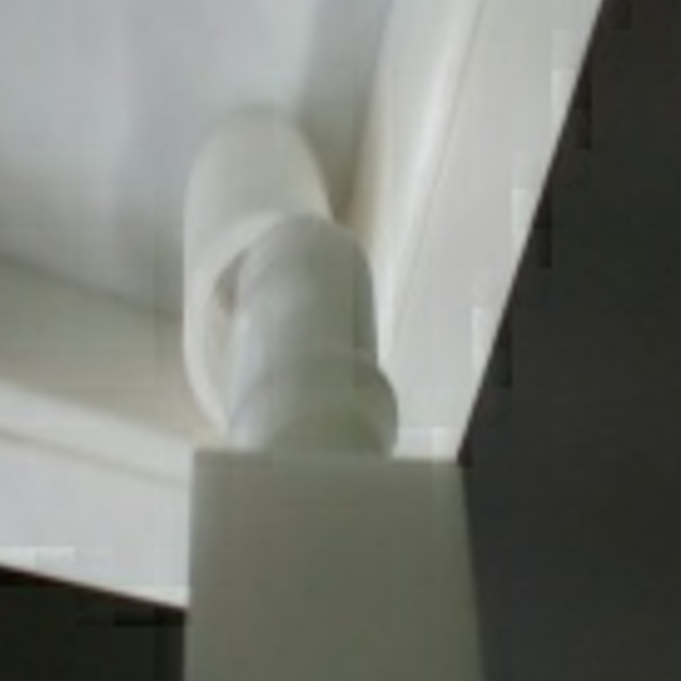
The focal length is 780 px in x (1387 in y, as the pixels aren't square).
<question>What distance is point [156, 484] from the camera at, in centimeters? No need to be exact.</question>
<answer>17</answer>
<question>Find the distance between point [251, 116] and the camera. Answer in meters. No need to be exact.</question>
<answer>0.17</answer>
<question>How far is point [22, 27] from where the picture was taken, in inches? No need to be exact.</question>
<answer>6</answer>
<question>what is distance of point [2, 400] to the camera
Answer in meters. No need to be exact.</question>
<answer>0.16</answer>
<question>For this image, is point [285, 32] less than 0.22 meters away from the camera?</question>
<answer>Yes.</answer>
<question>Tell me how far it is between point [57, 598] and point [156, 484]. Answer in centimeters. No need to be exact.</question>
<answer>6</answer>
